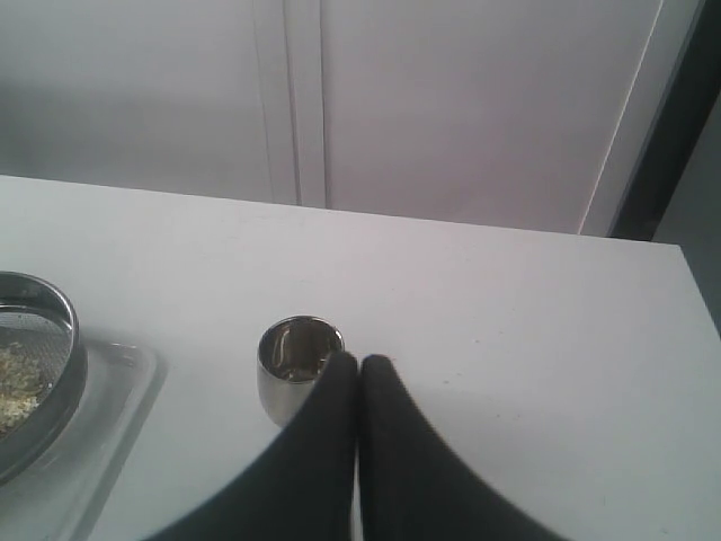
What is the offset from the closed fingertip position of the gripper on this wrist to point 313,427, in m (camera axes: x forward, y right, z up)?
(-0.035, -0.006, 0.004)

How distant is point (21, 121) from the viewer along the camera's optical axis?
129.2 centimetres

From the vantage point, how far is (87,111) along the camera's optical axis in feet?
4.07

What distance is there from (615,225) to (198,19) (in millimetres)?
922

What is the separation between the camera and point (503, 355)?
543 mm

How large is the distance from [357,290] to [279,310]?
0.09 metres

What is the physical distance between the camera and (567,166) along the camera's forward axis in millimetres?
1098

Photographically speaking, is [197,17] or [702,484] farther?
[197,17]

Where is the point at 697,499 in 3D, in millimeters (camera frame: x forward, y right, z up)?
(434, 263, -197)

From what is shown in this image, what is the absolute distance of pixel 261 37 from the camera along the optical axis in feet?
3.44

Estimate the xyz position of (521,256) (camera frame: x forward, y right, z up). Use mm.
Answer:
(660, 192, -12)

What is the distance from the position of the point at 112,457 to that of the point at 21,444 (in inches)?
2.58

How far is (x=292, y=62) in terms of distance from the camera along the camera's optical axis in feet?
3.50

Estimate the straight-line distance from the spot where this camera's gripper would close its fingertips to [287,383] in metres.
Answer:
0.31

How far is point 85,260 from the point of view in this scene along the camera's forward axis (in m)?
0.65

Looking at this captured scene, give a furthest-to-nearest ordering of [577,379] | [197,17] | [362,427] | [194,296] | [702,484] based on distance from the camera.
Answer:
[197,17] > [194,296] > [577,379] > [702,484] > [362,427]

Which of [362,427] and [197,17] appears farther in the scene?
[197,17]

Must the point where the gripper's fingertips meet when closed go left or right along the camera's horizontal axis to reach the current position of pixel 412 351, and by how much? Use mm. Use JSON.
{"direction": "right", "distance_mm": 53}

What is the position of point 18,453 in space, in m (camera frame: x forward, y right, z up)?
(0.428, -0.260, -0.158)

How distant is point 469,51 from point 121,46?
68.9cm

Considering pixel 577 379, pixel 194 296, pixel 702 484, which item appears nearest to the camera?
pixel 702 484

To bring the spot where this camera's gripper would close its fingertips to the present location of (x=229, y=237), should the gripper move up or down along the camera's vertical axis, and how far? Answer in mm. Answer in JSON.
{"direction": "up", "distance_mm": 43}

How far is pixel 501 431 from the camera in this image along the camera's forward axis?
1.574 ft

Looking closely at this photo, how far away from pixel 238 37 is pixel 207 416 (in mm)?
795

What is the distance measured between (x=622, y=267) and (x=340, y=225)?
33.6cm

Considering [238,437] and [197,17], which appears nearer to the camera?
[238,437]

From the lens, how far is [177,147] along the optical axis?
1249 millimetres
